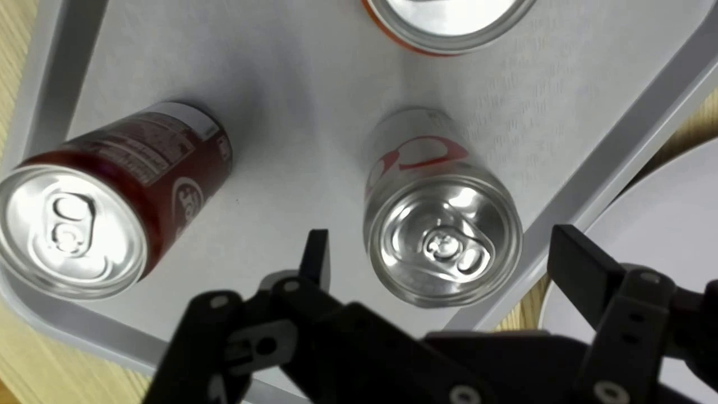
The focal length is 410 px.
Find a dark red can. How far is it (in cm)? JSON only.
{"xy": [129, 179], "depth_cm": 14.3}
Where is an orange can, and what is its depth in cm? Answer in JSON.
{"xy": [449, 17], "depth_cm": 11.6}
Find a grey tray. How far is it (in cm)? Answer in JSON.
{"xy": [280, 196], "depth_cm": 25.0}
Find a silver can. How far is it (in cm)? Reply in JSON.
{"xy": [443, 241], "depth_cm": 14.2}
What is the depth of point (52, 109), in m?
0.22
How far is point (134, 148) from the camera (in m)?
0.16
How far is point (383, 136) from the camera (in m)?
0.20
